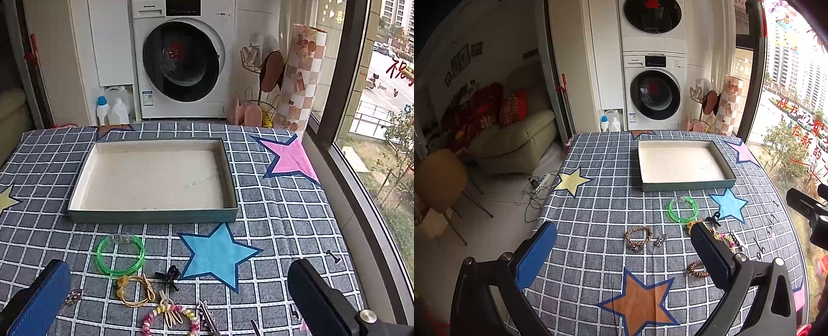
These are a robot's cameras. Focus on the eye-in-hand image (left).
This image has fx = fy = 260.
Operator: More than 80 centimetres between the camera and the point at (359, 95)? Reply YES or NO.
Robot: YES
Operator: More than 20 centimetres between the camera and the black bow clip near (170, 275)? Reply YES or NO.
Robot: YES
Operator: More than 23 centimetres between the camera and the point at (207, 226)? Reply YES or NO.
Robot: YES
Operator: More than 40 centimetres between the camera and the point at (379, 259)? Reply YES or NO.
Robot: YES
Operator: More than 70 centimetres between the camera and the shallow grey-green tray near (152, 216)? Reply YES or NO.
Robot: NO
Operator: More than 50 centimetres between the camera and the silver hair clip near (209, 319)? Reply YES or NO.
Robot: NO
